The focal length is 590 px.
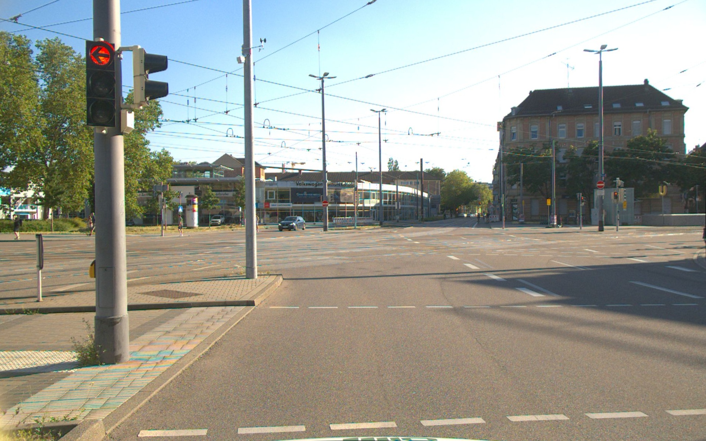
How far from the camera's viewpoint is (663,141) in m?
77.6

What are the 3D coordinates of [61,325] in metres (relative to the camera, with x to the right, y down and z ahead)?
(-4.28, 1.50, 8.56)

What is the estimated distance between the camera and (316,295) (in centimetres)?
1189

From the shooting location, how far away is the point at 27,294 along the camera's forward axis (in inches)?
476

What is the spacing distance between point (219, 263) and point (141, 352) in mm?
12673

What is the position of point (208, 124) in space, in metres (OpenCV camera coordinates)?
(-6.48, -3.81, 25.56)

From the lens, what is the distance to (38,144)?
58337 mm

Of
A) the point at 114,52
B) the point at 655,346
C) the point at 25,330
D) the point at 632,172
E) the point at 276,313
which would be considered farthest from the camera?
the point at 632,172

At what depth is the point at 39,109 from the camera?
5777 cm

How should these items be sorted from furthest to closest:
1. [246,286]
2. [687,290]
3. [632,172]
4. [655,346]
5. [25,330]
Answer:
[632,172] > [687,290] > [246,286] > [25,330] > [655,346]

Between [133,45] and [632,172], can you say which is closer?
[133,45]

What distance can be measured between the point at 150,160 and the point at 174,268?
61749mm

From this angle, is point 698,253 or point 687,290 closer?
point 687,290

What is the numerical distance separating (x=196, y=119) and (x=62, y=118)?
4266 centimetres

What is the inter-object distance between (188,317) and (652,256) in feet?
65.0

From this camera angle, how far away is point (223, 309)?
31.9ft

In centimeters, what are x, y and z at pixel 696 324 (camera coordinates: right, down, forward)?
(516, 156, 908)

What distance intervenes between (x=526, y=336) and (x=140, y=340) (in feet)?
16.4

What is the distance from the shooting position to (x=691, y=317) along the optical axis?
31.8 ft

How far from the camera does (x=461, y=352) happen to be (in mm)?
6861

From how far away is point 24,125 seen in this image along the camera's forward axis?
54.5 meters

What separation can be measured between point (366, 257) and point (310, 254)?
3.16 meters

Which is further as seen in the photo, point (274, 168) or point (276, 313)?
point (274, 168)
